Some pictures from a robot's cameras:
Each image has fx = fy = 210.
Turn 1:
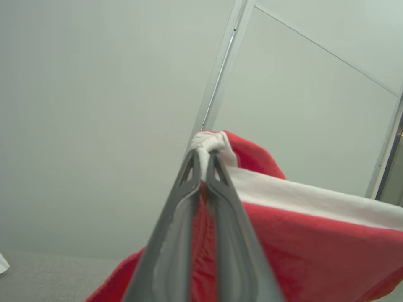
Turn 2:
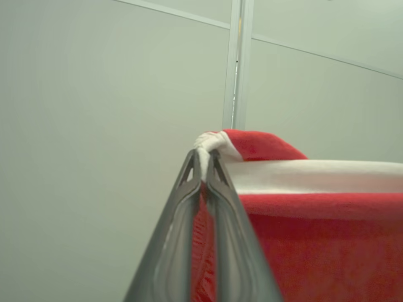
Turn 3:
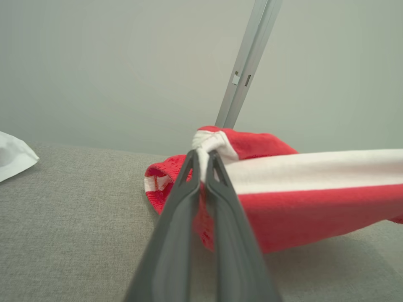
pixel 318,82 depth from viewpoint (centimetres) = 62.3
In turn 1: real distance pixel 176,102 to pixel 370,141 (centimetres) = 111.6
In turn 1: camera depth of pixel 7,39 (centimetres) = 47.3
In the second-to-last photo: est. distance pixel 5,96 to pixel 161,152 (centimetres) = 35.3
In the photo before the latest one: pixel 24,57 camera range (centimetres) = 41.2
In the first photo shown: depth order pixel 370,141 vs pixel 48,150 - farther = pixel 370,141
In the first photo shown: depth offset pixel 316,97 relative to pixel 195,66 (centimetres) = 23.2
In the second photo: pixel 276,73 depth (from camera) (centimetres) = 61.3
